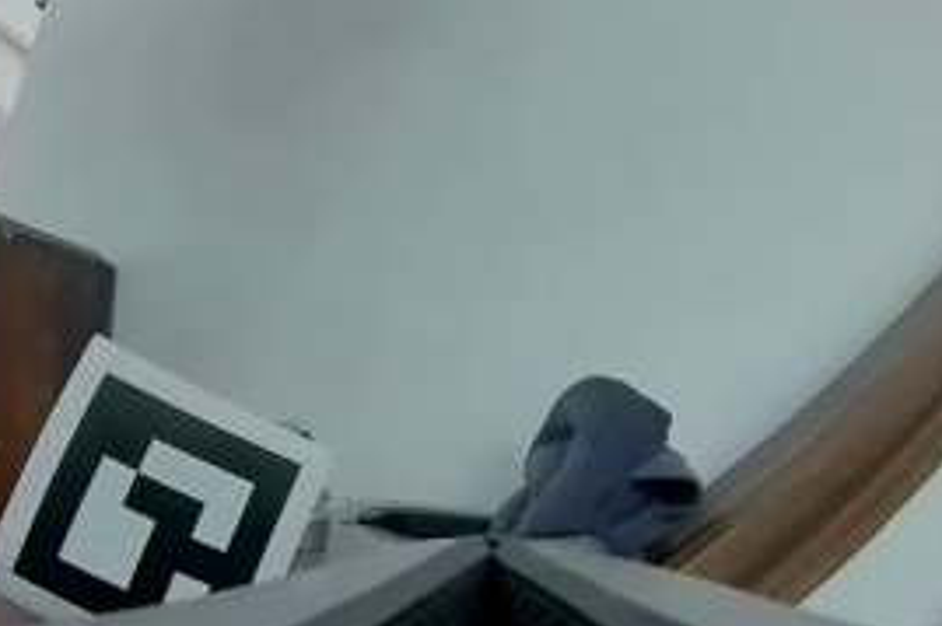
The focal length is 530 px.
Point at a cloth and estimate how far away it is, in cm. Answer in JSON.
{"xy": [607, 477], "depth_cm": 19.9}
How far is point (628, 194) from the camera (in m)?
0.308
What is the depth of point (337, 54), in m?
0.328
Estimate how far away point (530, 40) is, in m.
0.328
